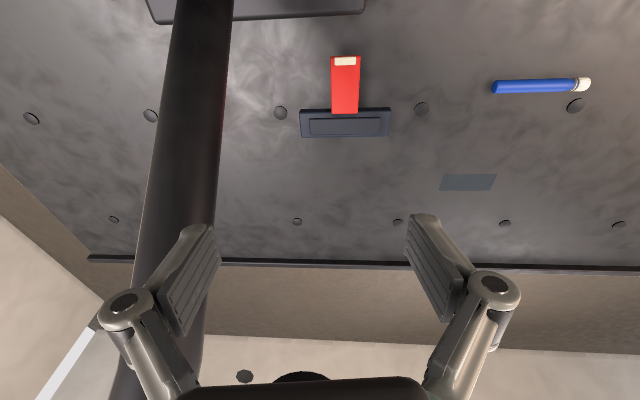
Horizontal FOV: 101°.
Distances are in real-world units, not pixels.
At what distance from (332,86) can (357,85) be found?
0.044 meters

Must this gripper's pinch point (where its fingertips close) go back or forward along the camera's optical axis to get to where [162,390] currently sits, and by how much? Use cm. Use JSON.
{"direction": "back", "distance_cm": 6.6}

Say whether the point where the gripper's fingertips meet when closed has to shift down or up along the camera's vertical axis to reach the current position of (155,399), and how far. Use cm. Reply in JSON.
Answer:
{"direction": "down", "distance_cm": 3.2}

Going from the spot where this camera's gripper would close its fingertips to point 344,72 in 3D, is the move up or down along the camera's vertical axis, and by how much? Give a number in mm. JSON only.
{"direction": "up", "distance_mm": 235}

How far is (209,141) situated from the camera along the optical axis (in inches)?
9.14

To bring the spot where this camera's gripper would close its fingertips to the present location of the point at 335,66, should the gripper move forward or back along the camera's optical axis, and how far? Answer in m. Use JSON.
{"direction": "forward", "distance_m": 0.304}

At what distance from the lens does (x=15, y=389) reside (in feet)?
7.400

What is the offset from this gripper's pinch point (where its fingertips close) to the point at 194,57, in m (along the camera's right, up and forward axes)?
(-0.110, 0.149, 0.103)

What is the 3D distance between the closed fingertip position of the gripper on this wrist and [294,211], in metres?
0.592

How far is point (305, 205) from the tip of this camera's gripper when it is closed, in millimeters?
572

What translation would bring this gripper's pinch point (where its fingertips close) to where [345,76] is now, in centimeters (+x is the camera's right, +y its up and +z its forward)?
(4.8, 23.1, 31.4)

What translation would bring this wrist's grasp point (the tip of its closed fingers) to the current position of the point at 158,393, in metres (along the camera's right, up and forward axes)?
(-0.038, -0.031, -0.066)

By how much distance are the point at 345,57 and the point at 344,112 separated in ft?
0.319

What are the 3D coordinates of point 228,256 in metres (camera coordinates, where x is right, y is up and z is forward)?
(-0.308, -0.190, 0.884)

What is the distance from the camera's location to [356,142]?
57.1 centimetres

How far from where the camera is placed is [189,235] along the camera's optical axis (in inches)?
4.63

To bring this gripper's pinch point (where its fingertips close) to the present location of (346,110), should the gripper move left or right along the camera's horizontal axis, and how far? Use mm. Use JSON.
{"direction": "right", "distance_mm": 54}

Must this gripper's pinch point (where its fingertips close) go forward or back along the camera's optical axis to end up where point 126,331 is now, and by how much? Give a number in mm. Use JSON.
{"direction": "back", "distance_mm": 53}

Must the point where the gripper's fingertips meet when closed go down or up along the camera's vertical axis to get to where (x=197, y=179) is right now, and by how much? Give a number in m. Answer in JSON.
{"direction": "up", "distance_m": 0.036}

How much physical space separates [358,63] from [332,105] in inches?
3.31
